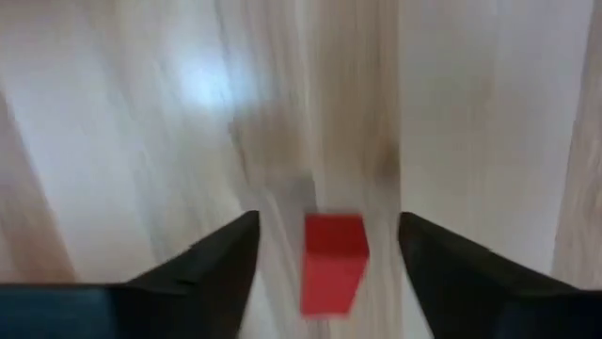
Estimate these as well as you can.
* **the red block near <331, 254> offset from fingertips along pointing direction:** 1.3 centimetres
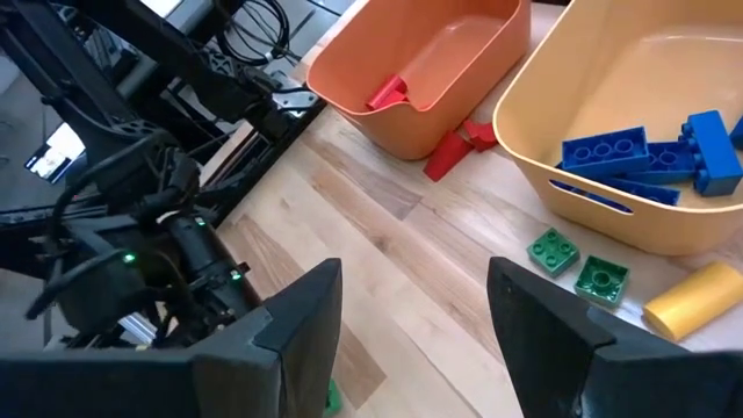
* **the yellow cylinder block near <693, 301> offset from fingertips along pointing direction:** 13.2 centimetres
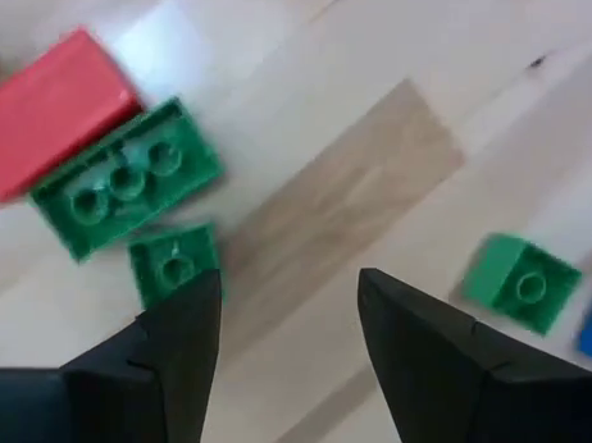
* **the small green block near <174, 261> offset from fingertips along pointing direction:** 5.2 centimetres
